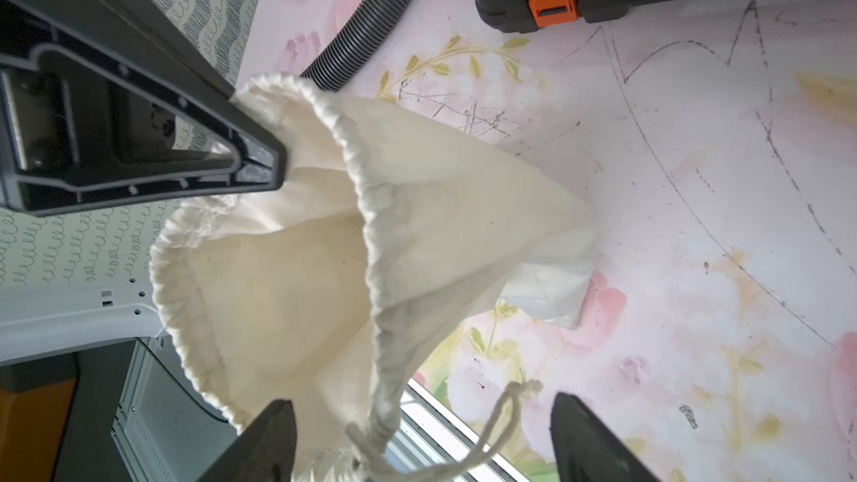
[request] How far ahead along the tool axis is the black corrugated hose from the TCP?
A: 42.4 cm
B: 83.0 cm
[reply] A
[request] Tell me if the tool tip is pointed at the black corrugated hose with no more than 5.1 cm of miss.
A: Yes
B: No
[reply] B
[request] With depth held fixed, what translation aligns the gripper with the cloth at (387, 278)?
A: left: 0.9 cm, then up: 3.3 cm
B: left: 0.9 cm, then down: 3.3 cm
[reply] A
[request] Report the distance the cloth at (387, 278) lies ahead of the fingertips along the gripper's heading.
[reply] 1.3 cm
